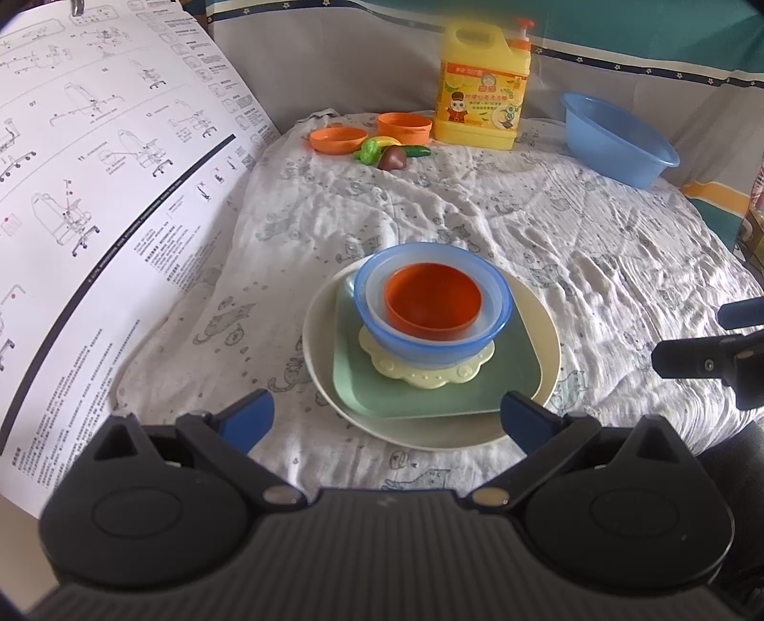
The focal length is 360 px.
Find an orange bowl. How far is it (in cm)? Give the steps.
Pixel: (430, 300)
Endpoints: (384, 292), (479, 309)
Apparent span = sqrt((479 - 384)**2 + (309 - 292)**2) = 97 px
Actual span ~ 6.5 cm
Distance from the camera = focal length * actual span / apparent span = 360 * 6.5 / 97 = 24.1 cm
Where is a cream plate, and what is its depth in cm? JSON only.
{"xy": [449, 432], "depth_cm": 20.3}
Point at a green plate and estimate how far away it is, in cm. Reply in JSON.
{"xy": [370, 393], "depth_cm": 22.7}
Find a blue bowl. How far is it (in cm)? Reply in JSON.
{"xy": [606, 136], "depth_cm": 47.2}
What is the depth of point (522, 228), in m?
0.388
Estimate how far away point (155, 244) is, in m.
0.318
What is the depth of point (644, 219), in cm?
45.2
